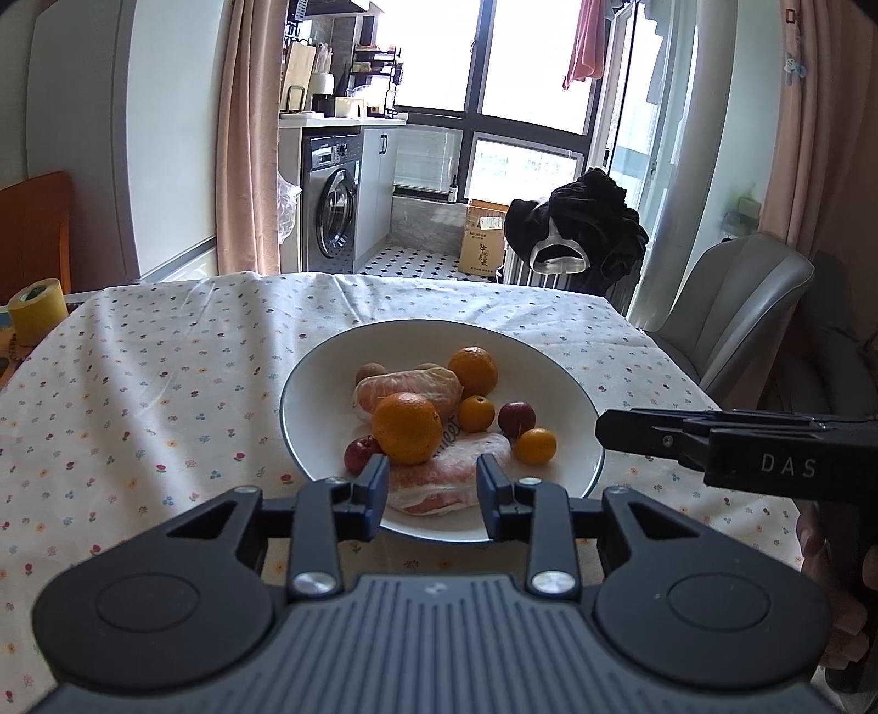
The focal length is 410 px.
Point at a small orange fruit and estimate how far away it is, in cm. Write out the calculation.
Position in the image: (476, 413)
Opposite edges: (458, 413), (494, 416)
Apparent size = sqrt((494 - 458)^2 + (416 - 413)^2) = 36 px
Real size ≈ 2.5 cm
Distance = focal length * real size / apparent size = 410 * 2.5 / 36 = 28.5 cm
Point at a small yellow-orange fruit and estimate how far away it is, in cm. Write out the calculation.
Position in the image: (535, 446)
Opposite edges: (512, 446), (556, 446)
Apparent size = 556 - 512 = 44 px
Real size ≈ 2.8 cm
Distance = focal length * real size / apparent size = 410 * 2.8 / 44 = 26.1 cm
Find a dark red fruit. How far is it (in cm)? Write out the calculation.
Position in the image: (516, 419)
Opposite edges: (500, 429), (531, 408)
Apparent size = sqrt((531 - 500)^2 + (429 - 408)^2) = 37 px
Real size ≈ 2.5 cm
Distance = focal length * real size / apparent size = 410 * 2.5 / 37 = 27.7 cm
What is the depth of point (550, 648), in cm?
4.4
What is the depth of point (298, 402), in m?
0.24
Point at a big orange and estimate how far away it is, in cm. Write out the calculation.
Position in the image: (407, 427)
Opposite edges: (407, 392), (407, 466)
Apparent size = 466 - 392 = 74 px
Real size ≈ 4.2 cm
Distance = focal length * real size / apparent size = 410 * 4.2 / 74 = 23.3 cm
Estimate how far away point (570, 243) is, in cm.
112.6
